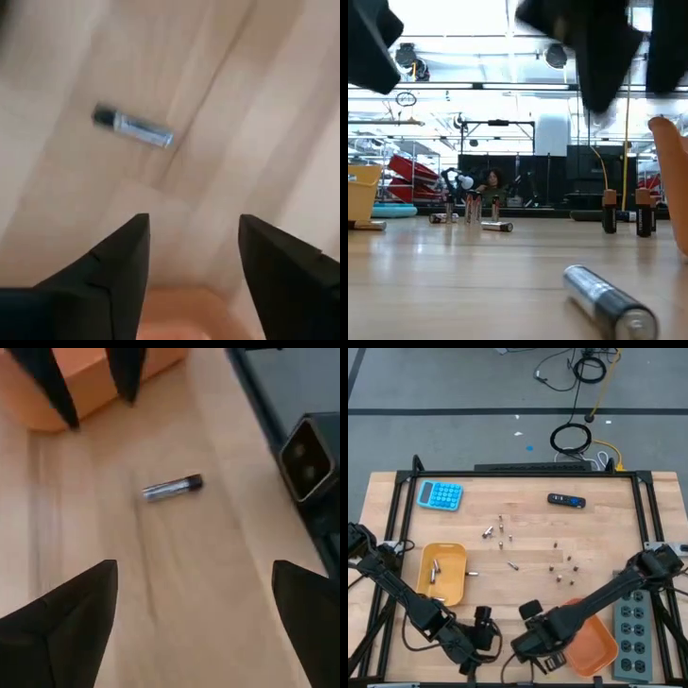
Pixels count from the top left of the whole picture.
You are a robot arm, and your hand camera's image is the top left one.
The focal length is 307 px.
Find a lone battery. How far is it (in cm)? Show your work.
Location: (133, 128)
Opposite edges: (93, 112), (172, 141)
Span in the image = sqrt((172 - 93)**2 + (141 - 112)**2) = 84 px
Actual span ~ 4.2 cm
Depth = focal length * actual span / span in the image = 307 * 4.2 / 84 = 15.4 cm
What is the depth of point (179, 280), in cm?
17.1
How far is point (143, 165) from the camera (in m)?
0.158
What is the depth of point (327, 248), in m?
0.176
